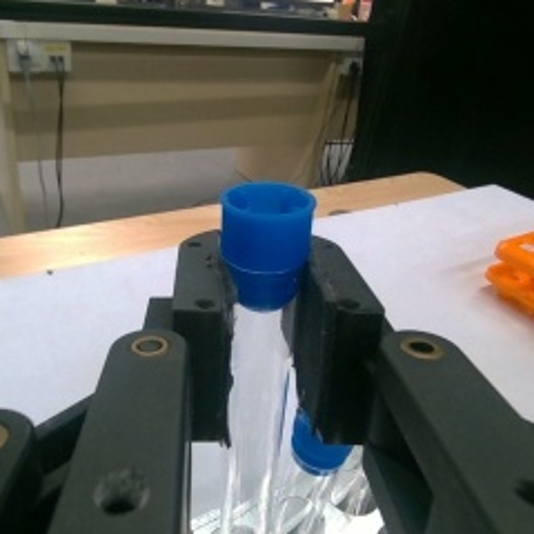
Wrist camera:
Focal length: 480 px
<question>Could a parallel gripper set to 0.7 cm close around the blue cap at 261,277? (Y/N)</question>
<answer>N</answer>
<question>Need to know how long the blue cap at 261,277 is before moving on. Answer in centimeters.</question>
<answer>2.6</answer>
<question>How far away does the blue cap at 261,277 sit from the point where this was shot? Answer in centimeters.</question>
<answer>9.4</answer>
